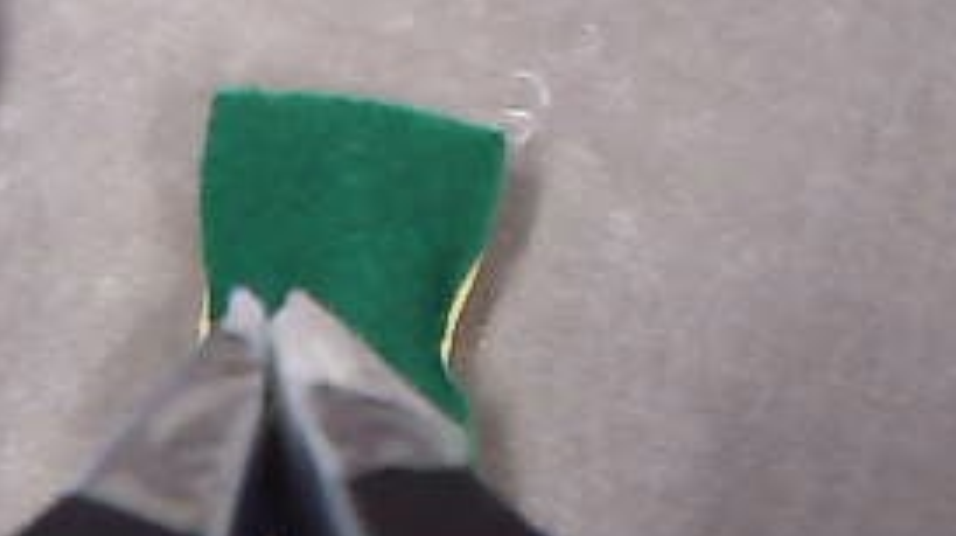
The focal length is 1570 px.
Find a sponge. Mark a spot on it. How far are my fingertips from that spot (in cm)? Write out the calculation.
Where the fingertips would meet: pixel (271, 349), depth ≈ 13.4 cm
Sponge: pixel (358, 204), depth ≈ 33.9 cm
Ahead = object depth − fingertip depth = 33.9 − 13.4 = 20.5 cm
Right of the fingertips ≈ 1.9 cm
Down from the fingertips ≈ 0.9 cm
Distance = √(ahead² + right² + down²) = √(20.5² + 1.9² + 0.9²) = 20.6 cm
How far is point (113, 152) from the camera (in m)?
0.389
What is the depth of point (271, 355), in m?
0.119
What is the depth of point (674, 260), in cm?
37.2
